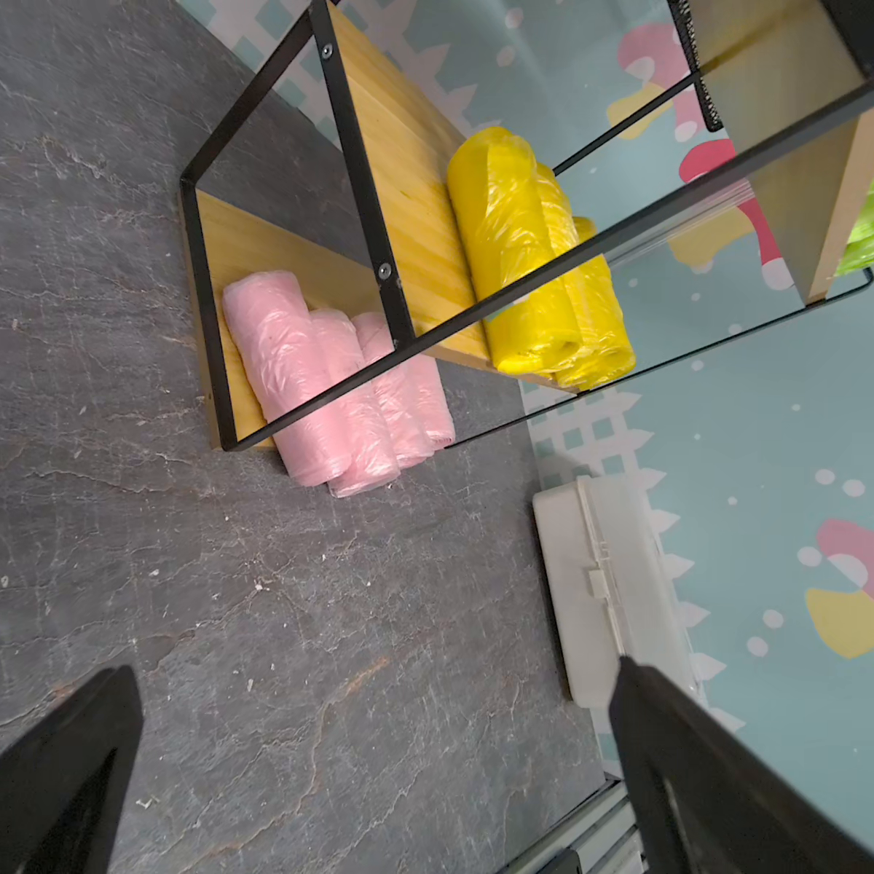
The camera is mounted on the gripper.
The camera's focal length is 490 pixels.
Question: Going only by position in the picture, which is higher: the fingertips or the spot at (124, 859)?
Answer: The fingertips

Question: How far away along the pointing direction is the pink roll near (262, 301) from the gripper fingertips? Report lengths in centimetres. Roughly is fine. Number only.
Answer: 28

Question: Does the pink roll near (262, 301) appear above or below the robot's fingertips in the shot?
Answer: Above

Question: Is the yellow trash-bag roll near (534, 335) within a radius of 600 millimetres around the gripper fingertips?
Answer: Yes

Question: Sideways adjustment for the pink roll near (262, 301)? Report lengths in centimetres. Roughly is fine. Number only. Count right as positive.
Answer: -7

